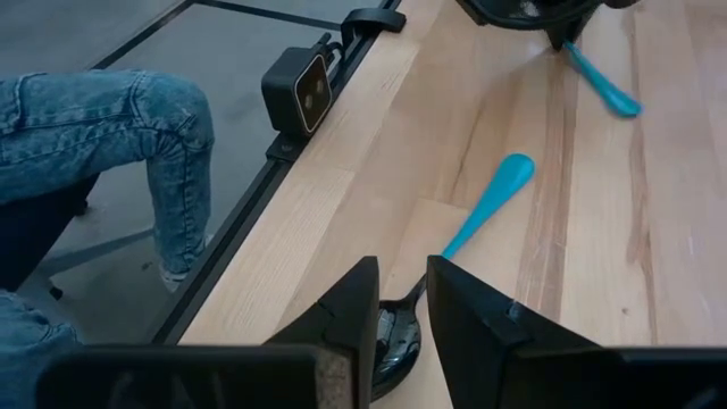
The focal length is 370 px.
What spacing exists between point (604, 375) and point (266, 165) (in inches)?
9.88

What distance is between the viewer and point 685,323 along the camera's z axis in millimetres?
191

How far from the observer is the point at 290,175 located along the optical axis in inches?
10.17

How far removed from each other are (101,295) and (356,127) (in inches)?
42.47

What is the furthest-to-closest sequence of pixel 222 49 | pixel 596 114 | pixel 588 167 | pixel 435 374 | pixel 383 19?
pixel 222 49 > pixel 383 19 > pixel 596 114 > pixel 588 167 > pixel 435 374

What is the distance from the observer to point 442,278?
0.089 metres

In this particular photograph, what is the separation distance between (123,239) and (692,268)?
127.5 cm

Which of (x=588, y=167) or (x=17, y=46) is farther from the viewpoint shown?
(x=17, y=46)

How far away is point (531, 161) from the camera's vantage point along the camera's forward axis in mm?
252

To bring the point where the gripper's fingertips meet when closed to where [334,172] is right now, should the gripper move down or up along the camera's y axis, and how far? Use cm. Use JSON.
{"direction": "up", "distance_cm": 4.2}

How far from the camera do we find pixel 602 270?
0.209 m

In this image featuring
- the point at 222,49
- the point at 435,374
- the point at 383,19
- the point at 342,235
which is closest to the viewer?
the point at 435,374

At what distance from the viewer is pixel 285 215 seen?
23.9 centimetres

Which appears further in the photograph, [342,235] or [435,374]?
[342,235]

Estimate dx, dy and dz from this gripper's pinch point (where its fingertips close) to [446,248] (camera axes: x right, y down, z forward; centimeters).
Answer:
(3.7, 0.6, 10.7)

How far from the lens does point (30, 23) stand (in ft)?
6.292

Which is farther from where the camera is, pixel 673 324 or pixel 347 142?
pixel 347 142

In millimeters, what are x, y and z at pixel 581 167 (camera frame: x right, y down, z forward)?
(149, -26, 254)

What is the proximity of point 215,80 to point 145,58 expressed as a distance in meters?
0.418

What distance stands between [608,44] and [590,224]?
8.33 inches

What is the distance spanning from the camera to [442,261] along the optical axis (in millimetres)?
101

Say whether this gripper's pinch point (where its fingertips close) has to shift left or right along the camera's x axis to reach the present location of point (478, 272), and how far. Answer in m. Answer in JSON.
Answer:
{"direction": "right", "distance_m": 0.054}

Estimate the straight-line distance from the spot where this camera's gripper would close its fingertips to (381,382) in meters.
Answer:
0.076

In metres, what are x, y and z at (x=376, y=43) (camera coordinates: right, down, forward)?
(0.011, -0.154, 0.350)

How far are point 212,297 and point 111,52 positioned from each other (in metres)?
2.047

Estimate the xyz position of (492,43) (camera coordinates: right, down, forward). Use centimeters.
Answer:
(11.9, -15.1, 34.3)

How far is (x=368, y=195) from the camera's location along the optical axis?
9.66 inches
